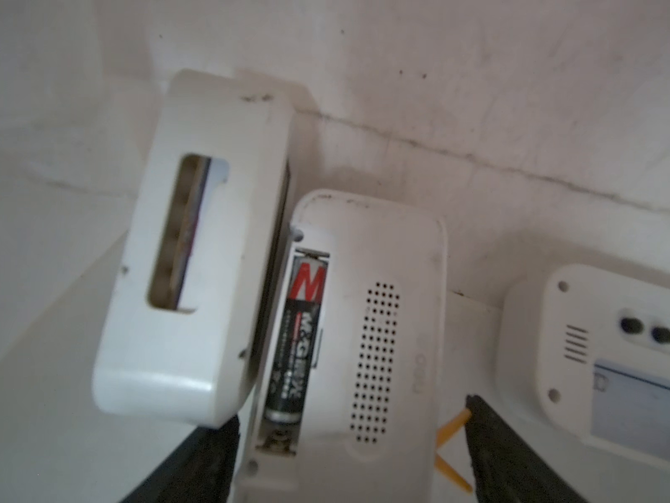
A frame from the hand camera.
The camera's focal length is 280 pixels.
Input: distance from camera to the white alarm clock near (384, 304)?
Output: 80 mm
Input: Range to the spot at (618, 191)?
Output: 93 mm
Input: Could you figure out which of the spot at (637, 253) and the spot at (320, 392) is farther away?
Output: the spot at (637, 253)
Input: What's the length of the vector from the spot at (627, 53) to the white alarm clock near (384, 304)?
Output: 85 mm
